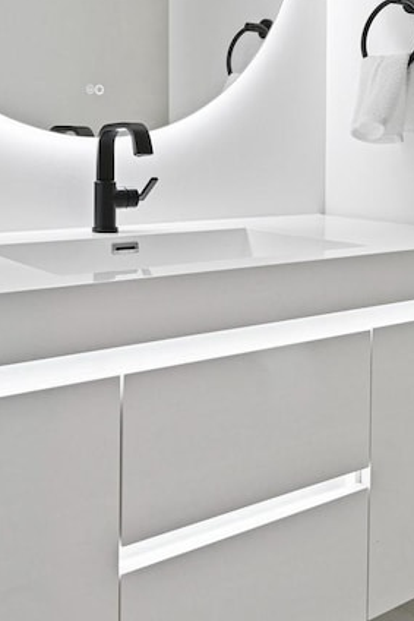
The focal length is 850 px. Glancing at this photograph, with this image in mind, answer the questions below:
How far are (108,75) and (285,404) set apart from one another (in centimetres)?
73

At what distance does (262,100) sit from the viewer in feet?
6.08

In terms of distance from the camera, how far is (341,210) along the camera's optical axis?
6.49 feet

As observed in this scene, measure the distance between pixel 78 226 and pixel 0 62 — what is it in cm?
35

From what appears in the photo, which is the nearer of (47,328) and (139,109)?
(47,328)

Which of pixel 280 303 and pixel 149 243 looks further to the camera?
pixel 149 243

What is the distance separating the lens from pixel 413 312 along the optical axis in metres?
1.48

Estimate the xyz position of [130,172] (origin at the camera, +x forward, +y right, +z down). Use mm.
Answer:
(1662, -151, -274)

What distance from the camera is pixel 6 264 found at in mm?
1171

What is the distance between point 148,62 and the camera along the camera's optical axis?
1640 mm

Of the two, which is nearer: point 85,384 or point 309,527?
point 85,384

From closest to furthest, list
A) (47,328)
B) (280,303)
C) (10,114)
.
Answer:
(47,328)
(280,303)
(10,114)

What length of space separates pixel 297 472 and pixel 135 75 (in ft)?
2.66

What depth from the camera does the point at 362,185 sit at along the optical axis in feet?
6.28

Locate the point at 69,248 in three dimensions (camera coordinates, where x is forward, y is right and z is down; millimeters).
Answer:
(1462, -238, -108)

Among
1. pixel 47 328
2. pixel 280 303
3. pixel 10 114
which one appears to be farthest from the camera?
pixel 10 114

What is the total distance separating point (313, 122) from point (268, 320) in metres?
0.89

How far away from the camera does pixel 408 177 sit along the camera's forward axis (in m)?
1.80

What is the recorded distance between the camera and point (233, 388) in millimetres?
1192

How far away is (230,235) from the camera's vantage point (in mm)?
1661

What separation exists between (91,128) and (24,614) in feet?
2.86

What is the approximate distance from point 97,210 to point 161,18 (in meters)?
0.44

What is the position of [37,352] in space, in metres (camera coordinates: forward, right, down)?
(1.00, -0.20, 0.05)
